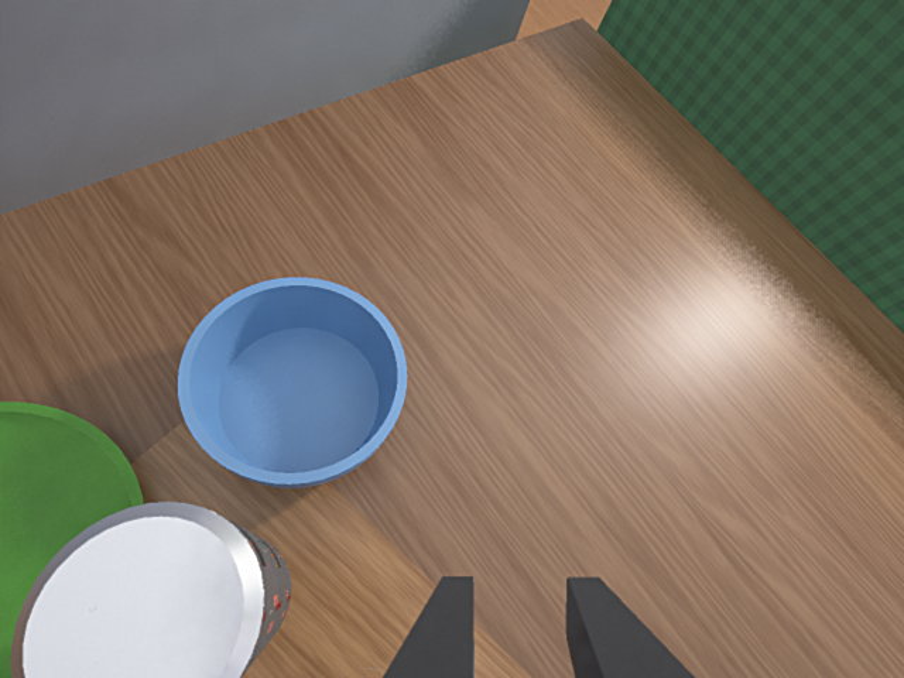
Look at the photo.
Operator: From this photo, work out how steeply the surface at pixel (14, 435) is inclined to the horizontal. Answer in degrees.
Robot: 20°
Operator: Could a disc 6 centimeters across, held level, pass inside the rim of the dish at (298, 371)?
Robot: Yep
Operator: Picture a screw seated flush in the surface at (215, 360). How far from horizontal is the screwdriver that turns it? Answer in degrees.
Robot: 10°
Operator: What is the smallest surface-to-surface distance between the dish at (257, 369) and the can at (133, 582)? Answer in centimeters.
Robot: 2 centimeters
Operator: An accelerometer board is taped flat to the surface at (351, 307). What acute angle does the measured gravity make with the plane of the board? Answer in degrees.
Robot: 4°
